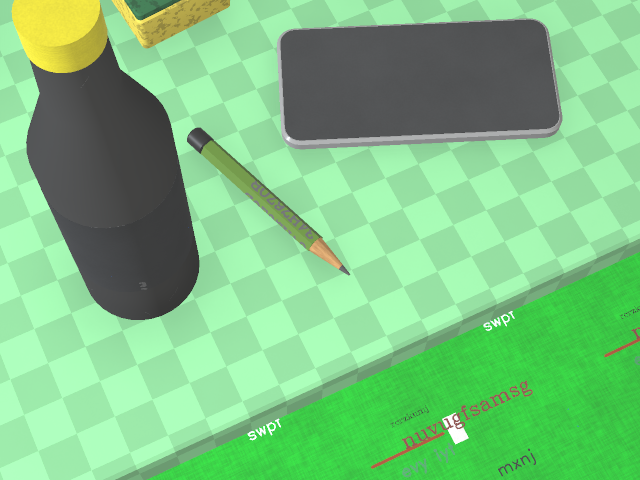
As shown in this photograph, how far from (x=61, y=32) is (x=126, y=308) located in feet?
0.706

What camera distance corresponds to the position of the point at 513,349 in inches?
58.52

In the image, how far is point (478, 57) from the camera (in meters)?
0.661

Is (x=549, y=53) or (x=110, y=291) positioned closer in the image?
(x=110, y=291)

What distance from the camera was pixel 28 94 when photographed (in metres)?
0.658

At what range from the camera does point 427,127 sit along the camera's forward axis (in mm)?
643

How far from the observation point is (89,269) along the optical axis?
554 mm

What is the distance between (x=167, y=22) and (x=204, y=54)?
0.028m

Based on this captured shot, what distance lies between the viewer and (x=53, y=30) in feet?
1.321

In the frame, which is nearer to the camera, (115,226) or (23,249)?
(115,226)

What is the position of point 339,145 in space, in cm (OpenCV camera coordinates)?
(1.1, -5.1, 64.3)

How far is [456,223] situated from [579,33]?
14.1cm

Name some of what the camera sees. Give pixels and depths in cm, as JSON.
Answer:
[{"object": "pencil", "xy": [262, 196], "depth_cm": 62.3}, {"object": "bottle", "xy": [106, 163], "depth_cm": 46.5}]

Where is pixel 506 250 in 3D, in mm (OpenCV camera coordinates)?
(98, 5, 624)

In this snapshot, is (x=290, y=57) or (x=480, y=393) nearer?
(x=290, y=57)

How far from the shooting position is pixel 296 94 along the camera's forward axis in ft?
2.133

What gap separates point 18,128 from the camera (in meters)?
0.649

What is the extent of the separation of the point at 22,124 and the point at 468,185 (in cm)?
24.5
